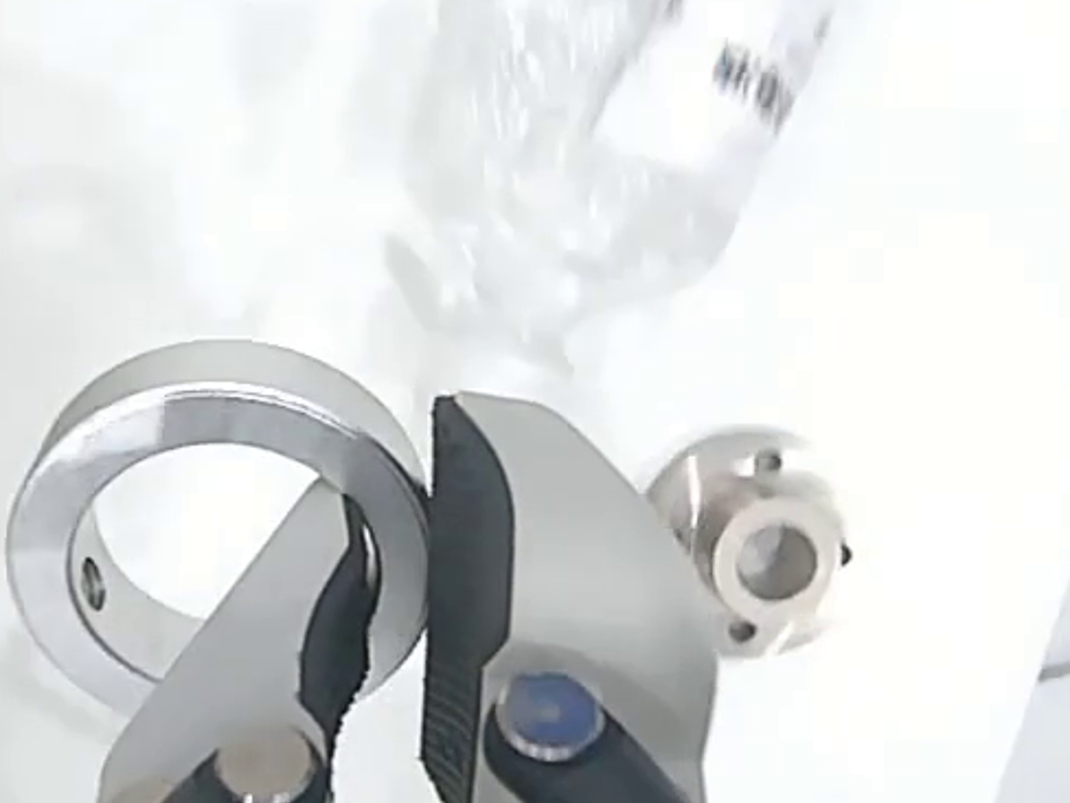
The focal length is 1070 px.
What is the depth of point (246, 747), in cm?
8.4
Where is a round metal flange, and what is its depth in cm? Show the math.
Pixel: (750, 507)
Opposite edges: (714, 435), (809, 640)
Size in the image = sqrt((809 - 714)^2 + (640 - 435)^2) = 226 px
Actual size ≈ 5.7 cm
Distance from the camera = focal length * actual size / size in the image = 1070 * 5.7 / 226 = 27.0 cm
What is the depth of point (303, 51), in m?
0.253
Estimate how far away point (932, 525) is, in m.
0.268
